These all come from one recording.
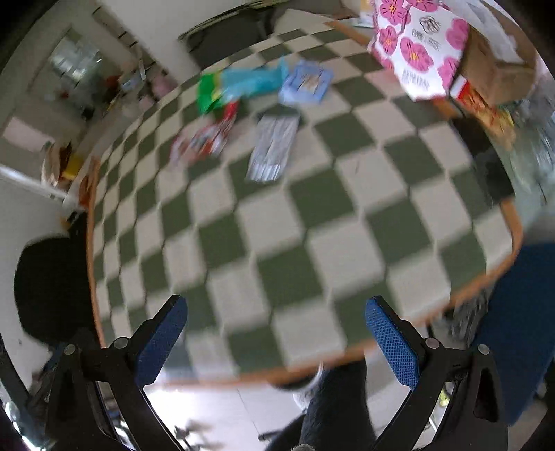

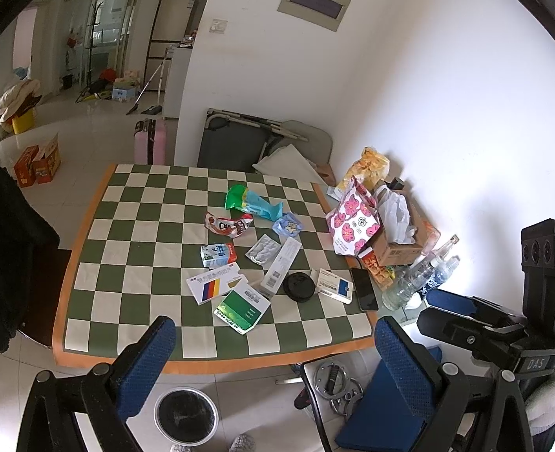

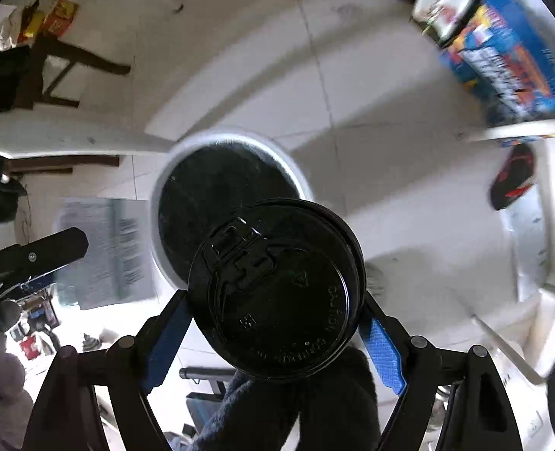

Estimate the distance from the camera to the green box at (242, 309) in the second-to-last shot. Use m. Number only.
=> 0.476
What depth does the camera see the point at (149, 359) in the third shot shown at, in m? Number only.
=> 0.062
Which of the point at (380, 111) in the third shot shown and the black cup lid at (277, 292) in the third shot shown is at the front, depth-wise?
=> black cup lid at (277, 292) in the third shot shown
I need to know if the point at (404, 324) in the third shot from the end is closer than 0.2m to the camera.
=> Yes.
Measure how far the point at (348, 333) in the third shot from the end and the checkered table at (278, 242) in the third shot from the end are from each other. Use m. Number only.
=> 0.144
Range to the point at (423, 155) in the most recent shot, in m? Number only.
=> 0.442
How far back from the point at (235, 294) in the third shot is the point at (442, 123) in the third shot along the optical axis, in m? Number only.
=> 0.316
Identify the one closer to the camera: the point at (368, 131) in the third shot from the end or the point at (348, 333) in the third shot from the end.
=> point at (348, 333) in the third shot from the end
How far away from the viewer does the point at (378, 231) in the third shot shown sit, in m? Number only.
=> 0.496
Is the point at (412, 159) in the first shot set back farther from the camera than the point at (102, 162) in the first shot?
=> No.
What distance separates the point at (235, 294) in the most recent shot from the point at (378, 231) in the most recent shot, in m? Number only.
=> 0.467
